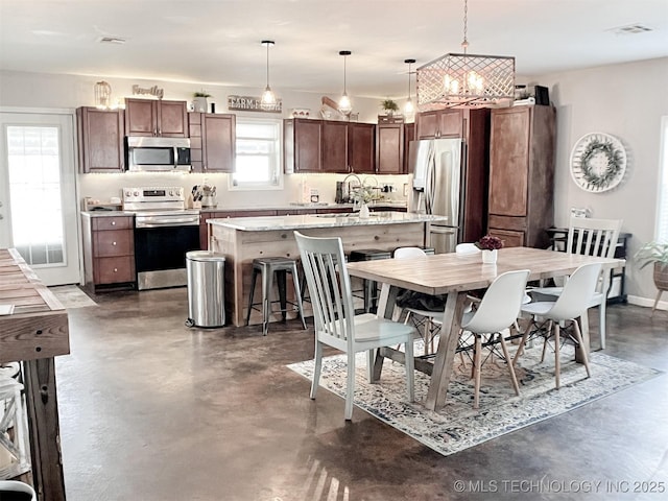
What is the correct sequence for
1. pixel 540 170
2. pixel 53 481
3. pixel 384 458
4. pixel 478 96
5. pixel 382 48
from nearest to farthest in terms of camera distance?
pixel 53 481 → pixel 384 458 → pixel 478 96 → pixel 382 48 → pixel 540 170

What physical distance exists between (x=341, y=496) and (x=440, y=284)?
131 cm

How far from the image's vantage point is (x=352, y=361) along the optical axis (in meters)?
3.42

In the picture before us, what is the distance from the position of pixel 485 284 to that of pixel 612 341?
210 centimetres

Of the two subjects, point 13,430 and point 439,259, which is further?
point 439,259

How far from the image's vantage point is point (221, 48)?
5727 mm

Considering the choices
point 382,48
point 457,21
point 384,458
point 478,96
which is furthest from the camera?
point 382,48

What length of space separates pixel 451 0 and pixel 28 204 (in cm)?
556

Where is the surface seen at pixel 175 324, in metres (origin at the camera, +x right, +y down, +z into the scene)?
(-1.46, 0.68, 5.65)

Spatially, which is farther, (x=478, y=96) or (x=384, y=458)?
(x=478, y=96)

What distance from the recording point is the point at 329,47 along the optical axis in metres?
5.71

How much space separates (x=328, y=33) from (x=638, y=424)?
3.72m

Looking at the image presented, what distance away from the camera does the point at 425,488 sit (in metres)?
2.70

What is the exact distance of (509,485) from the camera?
8.99 ft

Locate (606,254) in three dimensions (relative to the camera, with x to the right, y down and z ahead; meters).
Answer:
(2.38, 0.03, 5.32)

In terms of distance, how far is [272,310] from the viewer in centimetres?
577

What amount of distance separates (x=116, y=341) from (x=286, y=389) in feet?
6.17

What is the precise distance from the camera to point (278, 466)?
2904 mm

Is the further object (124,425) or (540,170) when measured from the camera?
(540,170)

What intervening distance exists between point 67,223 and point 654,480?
682 cm

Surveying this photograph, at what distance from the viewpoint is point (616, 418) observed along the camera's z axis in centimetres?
348

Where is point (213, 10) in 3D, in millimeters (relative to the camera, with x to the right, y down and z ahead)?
(-869, -1726, 4402)

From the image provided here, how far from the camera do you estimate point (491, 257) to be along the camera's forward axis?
4223 mm
